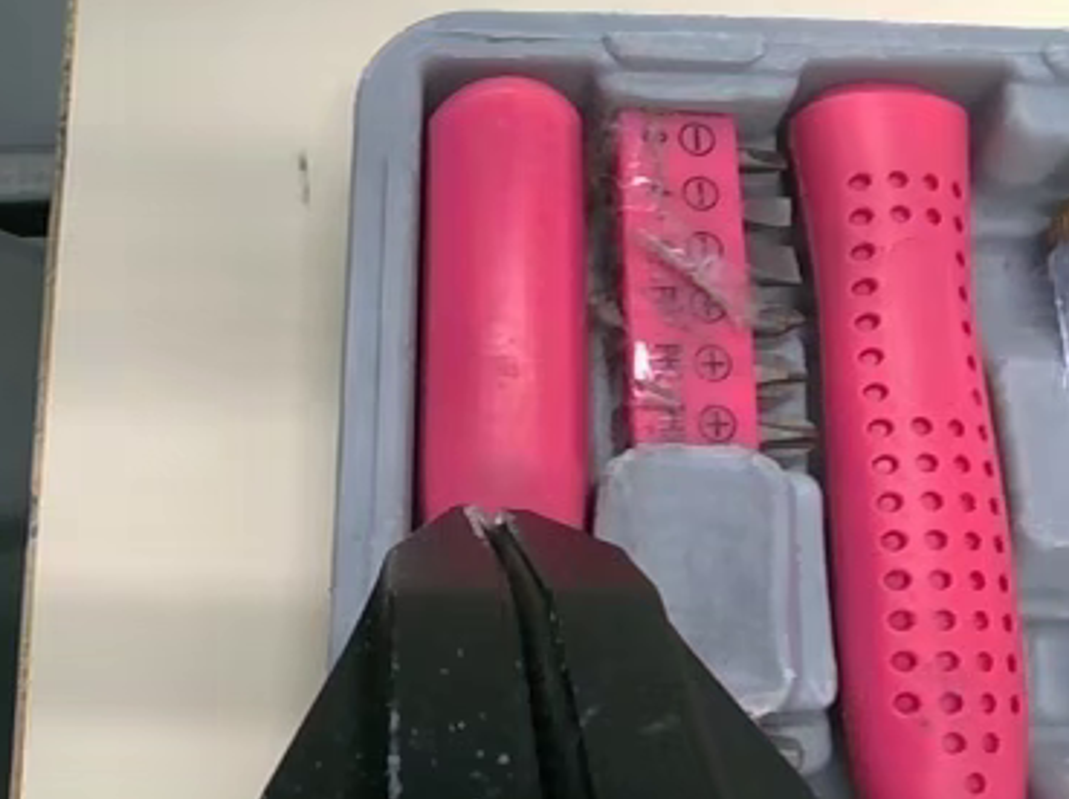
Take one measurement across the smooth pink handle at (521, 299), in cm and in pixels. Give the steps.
True span ≈ 2.1 cm
Endpoints: (420, 298), (588, 301)
Span in pixels = sqrt((588 - 420)^2 + (301 - 298)^2) = 168 px
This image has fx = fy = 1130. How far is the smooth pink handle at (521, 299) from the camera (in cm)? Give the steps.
Distance = focal length * true span / span in pixels = 1130 * 2.1 / 168 = 14.1 cm
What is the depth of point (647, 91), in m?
0.147
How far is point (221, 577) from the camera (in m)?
0.149
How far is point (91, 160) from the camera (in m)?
0.163
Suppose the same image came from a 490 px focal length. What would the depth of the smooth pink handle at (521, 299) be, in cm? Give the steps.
Distance = focal length * true span / span in pixels = 490 * 2.1 / 168 = 6.1 cm
